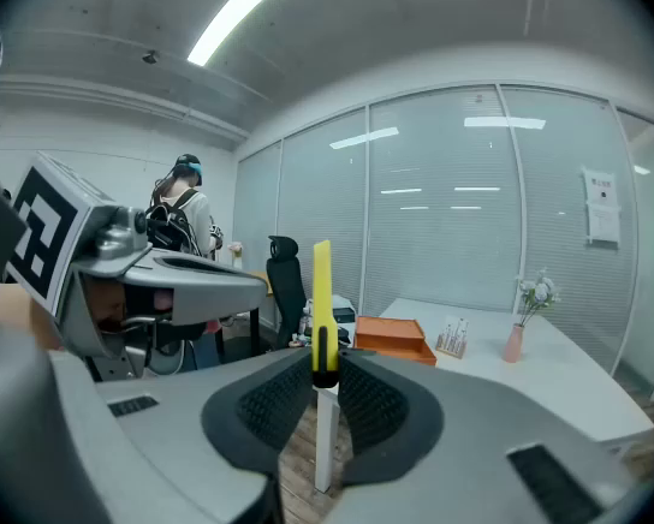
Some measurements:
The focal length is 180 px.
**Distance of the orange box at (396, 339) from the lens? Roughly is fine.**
58 cm

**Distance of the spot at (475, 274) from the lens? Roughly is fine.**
100 cm

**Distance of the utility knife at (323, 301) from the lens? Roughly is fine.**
12 cm

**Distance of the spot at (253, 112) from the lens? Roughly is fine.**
240 cm

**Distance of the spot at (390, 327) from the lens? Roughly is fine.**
65 cm

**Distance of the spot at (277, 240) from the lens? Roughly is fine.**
116 cm

